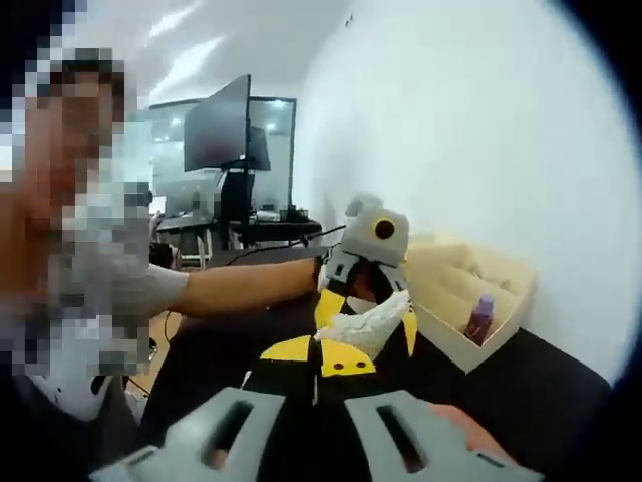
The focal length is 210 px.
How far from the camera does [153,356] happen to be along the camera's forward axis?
0.915 m

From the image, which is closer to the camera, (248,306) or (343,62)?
(248,306)

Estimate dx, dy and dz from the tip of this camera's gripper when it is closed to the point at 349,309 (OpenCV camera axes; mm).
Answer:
(56, 95, 314)

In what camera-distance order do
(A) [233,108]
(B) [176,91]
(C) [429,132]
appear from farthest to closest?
(B) [176,91], (A) [233,108], (C) [429,132]

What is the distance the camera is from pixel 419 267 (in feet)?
1.320

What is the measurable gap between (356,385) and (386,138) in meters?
0.920

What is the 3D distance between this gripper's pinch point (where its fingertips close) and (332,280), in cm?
9.7

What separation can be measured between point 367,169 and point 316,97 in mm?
1208

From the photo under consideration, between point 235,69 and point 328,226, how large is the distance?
209.4cm

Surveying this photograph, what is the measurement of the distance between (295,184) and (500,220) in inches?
93.49

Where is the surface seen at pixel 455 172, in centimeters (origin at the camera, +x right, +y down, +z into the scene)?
(38.7, -19.3, 48.6)

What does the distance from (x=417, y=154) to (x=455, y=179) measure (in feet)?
0.636

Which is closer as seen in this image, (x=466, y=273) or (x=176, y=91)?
(x=466, y=273)

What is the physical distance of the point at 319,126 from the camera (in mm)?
1607

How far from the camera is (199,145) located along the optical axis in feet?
2.840

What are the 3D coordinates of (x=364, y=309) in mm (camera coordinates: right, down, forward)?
(90, 135, 393)

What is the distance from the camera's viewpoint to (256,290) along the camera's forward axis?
330 millimetres

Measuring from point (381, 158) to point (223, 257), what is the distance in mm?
765

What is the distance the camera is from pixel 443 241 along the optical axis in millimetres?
527

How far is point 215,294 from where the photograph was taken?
30.7 cm

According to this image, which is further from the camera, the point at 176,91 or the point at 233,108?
the point at 176,91

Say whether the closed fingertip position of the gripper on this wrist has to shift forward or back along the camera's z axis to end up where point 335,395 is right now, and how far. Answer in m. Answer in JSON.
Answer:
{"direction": "back", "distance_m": 0.067}

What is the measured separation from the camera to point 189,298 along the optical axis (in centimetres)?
29.0

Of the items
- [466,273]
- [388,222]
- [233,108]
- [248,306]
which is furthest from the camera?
[233,108]

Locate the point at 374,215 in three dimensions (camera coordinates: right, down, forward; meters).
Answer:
(0.058, -0.026, 0.213)

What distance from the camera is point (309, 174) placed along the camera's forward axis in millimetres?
1940

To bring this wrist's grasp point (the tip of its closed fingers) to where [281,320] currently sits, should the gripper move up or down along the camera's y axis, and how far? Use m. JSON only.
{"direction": "down", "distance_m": 0.100}
